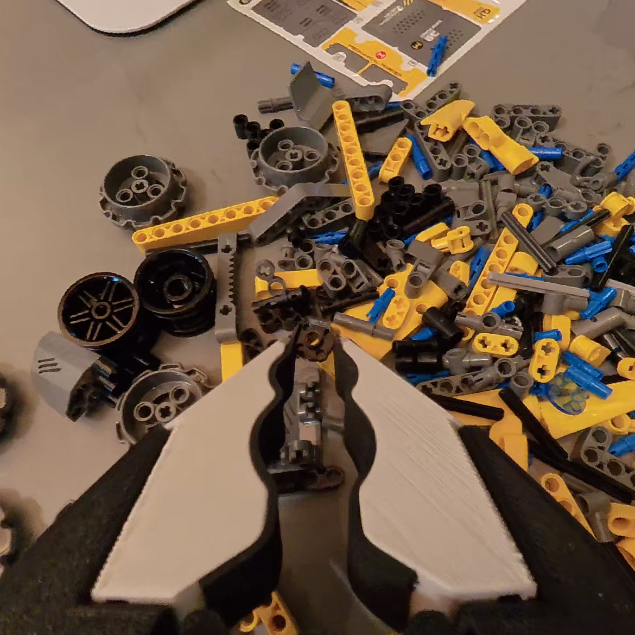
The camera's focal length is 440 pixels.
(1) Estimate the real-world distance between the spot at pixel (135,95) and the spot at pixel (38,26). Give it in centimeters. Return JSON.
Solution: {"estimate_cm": 8.8}
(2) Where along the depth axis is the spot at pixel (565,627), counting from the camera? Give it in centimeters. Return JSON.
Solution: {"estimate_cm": 5.3}
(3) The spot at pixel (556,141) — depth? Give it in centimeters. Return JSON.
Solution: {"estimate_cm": 21.3}
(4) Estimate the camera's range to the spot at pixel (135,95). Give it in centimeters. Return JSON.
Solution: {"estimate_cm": 25.2}
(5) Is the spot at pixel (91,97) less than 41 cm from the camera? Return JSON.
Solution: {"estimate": true}
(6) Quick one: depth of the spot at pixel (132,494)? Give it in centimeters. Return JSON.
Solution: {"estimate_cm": 7.5}
